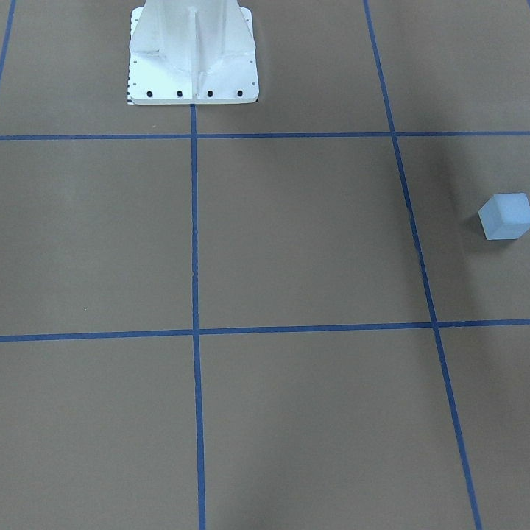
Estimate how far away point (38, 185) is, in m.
0.932
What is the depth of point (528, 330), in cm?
86.0
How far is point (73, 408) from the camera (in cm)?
77.7
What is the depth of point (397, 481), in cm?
75.4
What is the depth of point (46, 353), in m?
0.808
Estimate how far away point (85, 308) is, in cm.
84.2
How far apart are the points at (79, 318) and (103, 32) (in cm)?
64.5
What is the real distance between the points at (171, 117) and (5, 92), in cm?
33.7
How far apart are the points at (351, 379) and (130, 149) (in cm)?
58.2
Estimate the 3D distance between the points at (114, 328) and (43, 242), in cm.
20.4
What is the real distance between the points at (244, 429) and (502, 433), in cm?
40.1
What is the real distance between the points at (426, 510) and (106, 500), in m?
0.460
